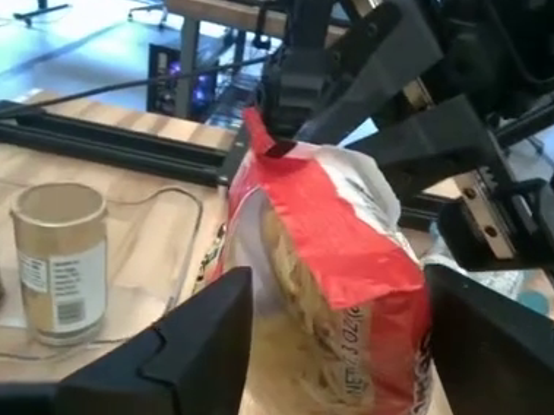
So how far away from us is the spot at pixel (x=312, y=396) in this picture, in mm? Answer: 106
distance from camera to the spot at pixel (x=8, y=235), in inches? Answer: 18
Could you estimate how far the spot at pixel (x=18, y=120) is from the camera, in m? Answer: 0.64
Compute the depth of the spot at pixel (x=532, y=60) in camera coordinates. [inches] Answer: 7
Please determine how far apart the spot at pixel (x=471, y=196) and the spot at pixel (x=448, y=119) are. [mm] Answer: 45
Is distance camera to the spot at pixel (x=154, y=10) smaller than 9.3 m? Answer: yes
